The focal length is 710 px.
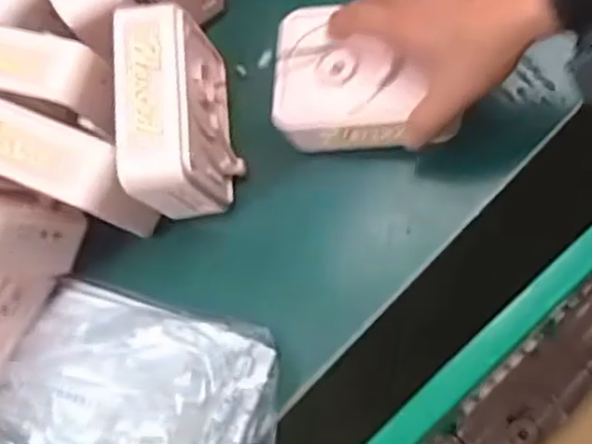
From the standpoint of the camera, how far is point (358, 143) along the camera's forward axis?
1.674 feet

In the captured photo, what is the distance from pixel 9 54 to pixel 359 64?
8.66 inches

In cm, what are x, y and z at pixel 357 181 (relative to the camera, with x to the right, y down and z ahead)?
(5.1, -3.2, 57.4)

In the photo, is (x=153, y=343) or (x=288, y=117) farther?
(x=288, y=117)

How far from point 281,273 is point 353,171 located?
0.323 feet

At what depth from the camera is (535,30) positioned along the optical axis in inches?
15.15

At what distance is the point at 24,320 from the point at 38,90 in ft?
0.496

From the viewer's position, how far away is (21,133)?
0.491 m

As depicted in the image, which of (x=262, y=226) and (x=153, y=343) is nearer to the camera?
(x=153, y=343)

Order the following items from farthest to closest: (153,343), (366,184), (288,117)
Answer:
(366,184) → (288,117) → (153,343)

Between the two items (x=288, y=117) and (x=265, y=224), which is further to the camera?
(x=265, y=224)

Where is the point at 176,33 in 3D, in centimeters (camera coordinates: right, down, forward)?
(-7.4, -12.5, 49.5)

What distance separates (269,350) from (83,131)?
18.7cm

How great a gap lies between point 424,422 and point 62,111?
0.304 m

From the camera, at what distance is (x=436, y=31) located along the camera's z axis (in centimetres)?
41.3

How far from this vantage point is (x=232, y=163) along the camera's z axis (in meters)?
0.537

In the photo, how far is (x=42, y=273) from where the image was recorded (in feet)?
1.739

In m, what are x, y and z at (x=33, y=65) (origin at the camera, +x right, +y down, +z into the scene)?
(-0.159, -0.100, 0.502)

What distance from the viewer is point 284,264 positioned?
1.914 feet

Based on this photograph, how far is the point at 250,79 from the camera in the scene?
0.575 meters

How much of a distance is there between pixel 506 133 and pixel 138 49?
0.269 m

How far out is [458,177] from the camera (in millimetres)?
555

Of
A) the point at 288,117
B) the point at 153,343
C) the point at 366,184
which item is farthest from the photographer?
the point at 366,184
